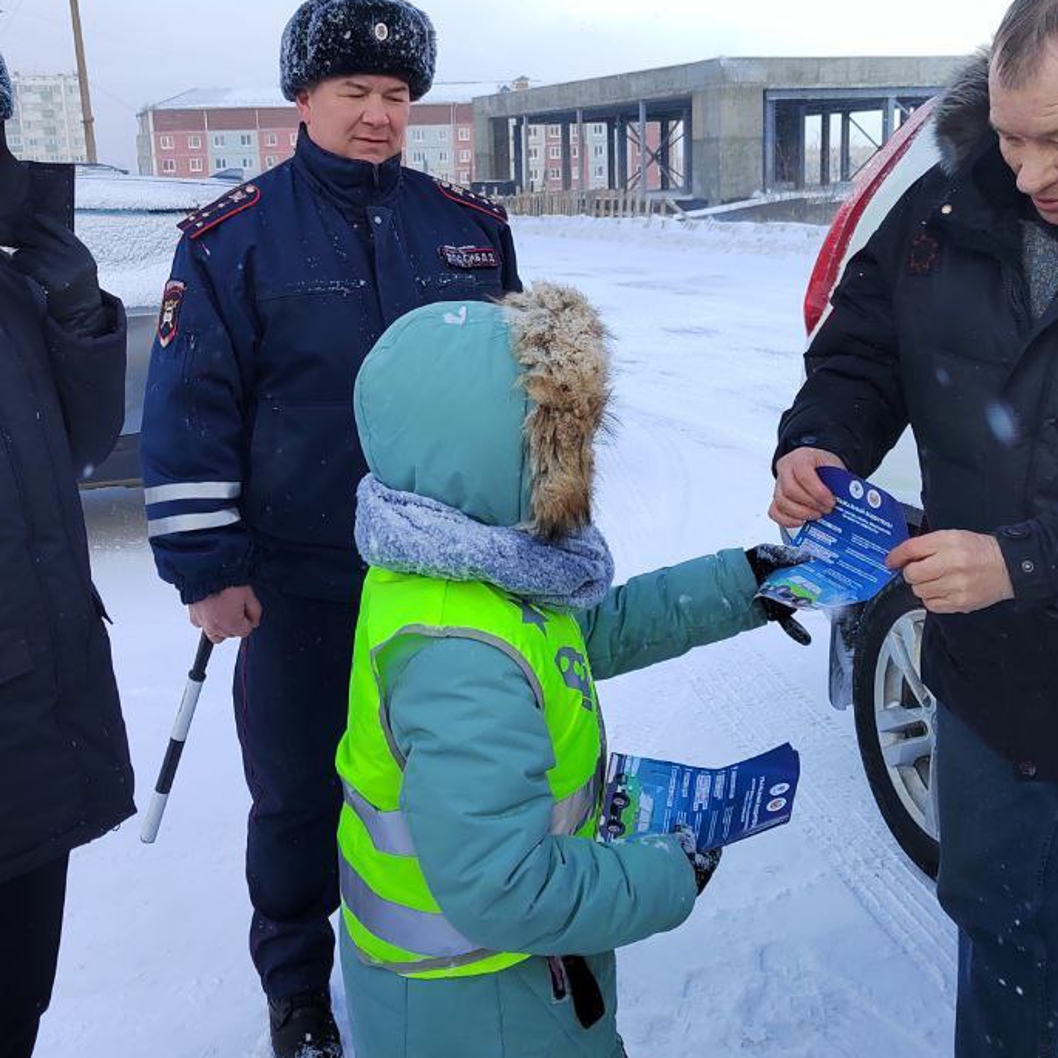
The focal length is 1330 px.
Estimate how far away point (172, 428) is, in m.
2.03
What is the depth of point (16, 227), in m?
1.82
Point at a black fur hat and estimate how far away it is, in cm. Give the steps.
Pixel: (357, 42)
Edge pixels: (281, 44), (436, 40)
Size in pixels = √((436 - 281)² + (44 - 40)²) = 155 px
Actual size ≈ 24.7 cm
Distance from the camera = focal length · actual size / size in pixels = 1330 · 24.7 / 155 = 211.9 cm
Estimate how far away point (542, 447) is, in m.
1.37
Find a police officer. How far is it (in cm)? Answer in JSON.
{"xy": [301, 450], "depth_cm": 205.1}
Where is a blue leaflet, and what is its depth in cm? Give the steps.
Pixel: (698, 797)
Edge pixels: (606, 803), (796, 791)
Size in pixels = √((796 - 606)² + (803 - 791)²) = 190 px
Actual size ≈ 20.5 cm
Distance from the camera = focal length · actual size / size in pixels = 1330 · 20.5 / 190 = 143.5 cm
